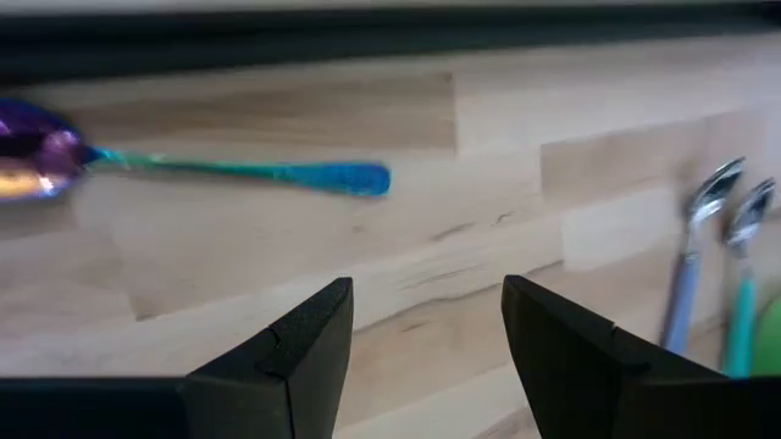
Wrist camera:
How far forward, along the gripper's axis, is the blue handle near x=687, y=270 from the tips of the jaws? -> 16.9 cm
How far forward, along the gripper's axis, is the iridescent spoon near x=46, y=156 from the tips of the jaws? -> 3.7 cm
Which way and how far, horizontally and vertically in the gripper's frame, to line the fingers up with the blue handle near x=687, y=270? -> right by 21.0 cm, down by 7.8 cm
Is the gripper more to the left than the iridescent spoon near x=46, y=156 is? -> no
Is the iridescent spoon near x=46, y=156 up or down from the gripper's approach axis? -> up
